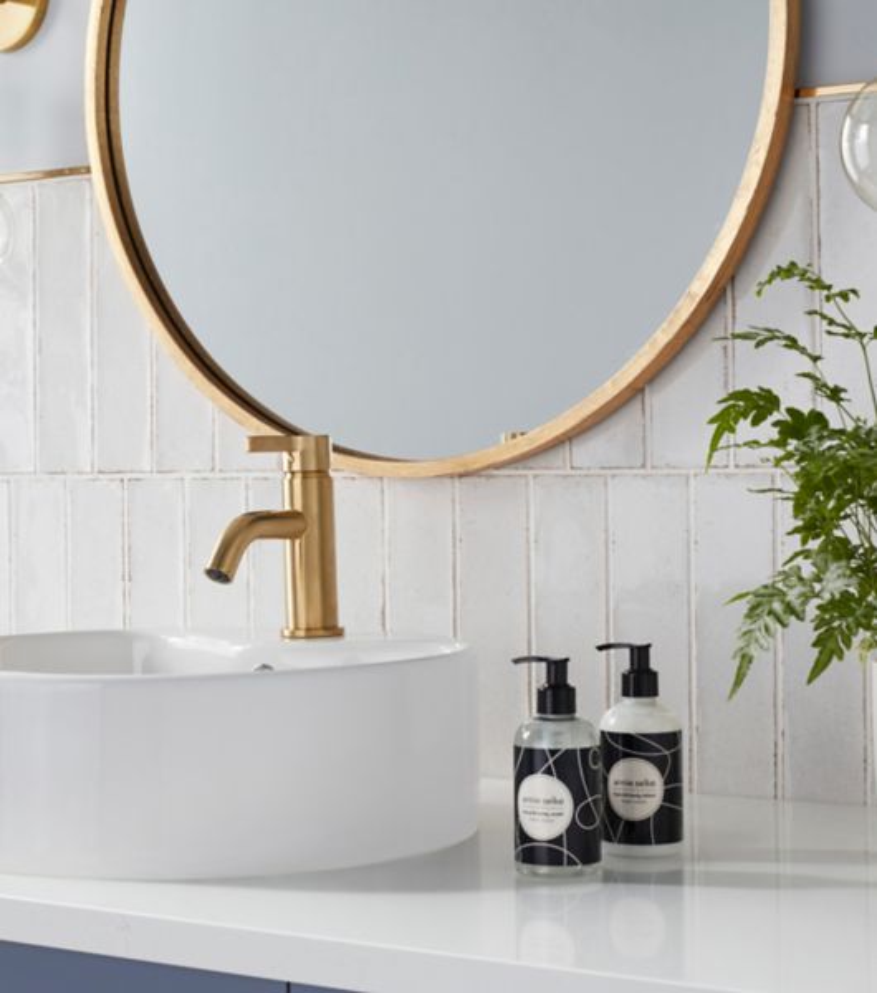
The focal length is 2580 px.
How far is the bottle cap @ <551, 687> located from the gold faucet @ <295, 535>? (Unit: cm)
37.7 cm
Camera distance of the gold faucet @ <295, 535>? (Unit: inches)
90.6 in
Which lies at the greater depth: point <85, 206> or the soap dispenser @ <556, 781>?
point <85, 206>
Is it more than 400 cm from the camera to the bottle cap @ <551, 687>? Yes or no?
no
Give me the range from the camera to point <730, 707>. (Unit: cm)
227.9 cm
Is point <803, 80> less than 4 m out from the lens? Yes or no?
yes
